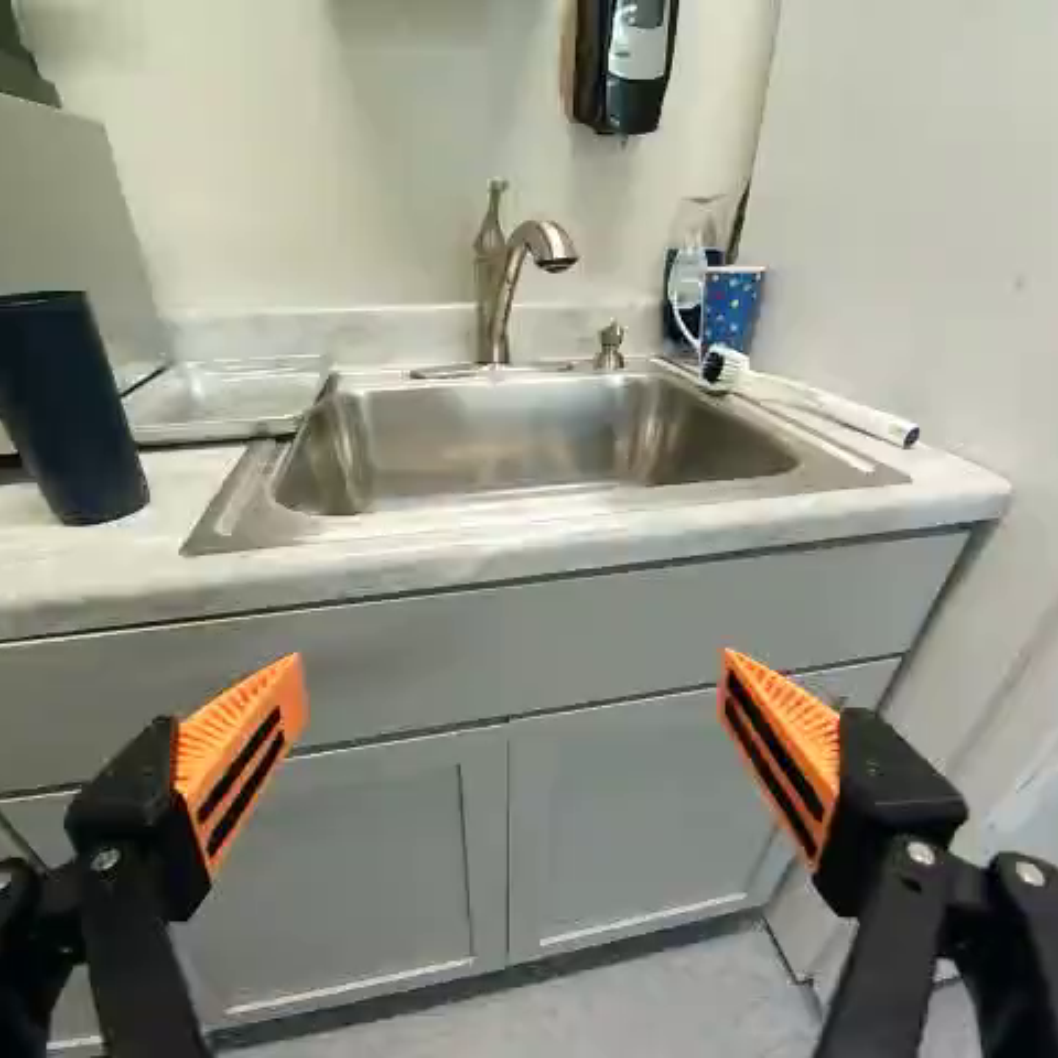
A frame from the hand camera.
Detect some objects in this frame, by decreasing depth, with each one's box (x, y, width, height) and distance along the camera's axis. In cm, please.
1. stainless steel sink: [185, 368, 721, 187]; 81.0 cm
2. blue polka dot cup: [703, 264, 64, 89]; 77.8 cm
3. clear plastic tray: [123, 357, 205, 88]; 70.1 cm
4. white dish brush: [670, 346, 249, 104]; 69.2 cm
5. black soap dispenser: [571, 0, 110, 137]; 66.9 cm
6. gray cabinet: [509, 659, 388, 302]; 64.1 cm
7. metal faucet: [478, 220, 99, 146]; 59.2 cm
8. gray cabinet: [0, 727, 507, 296]; 58.1 cm

